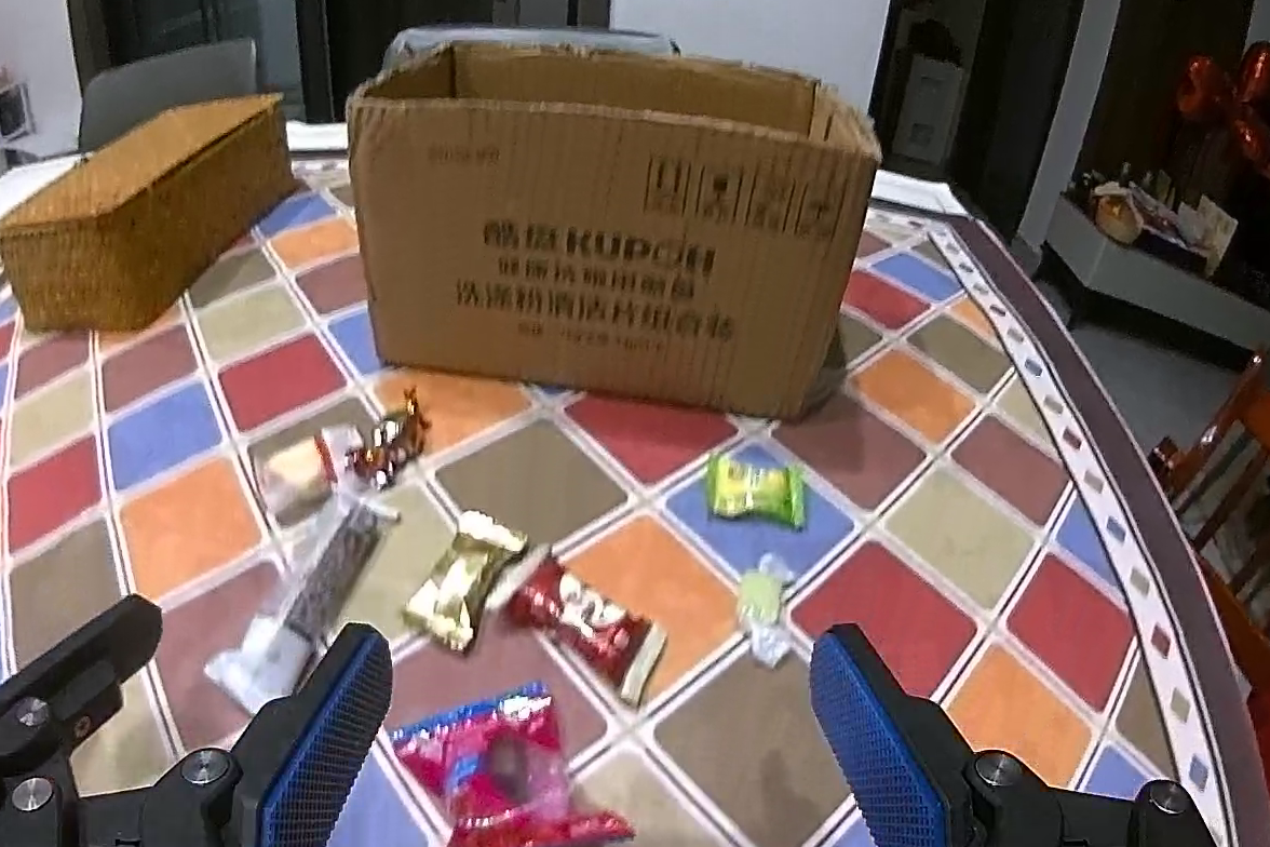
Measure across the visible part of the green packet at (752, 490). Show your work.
True size ≈ 4.7 cm
Endpoints: (705, 483), (806, 498)
Apparent size = √((806 − 705)² + (498 − 483)²) = 102 px
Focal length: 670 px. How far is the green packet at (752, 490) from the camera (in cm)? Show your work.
Distance from the camera = focal length × true size ÷ apparent size = 670 × 4.7 ÷ 102 = 30.9 cm
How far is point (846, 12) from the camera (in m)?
1.122
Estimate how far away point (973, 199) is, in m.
2.784
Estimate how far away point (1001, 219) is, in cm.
249.0
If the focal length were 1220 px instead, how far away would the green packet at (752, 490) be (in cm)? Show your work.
Distance from the camera = focal length × true size ÷ apparent size = 1220 × 4.7 ÷ 102 = 56.2 cm
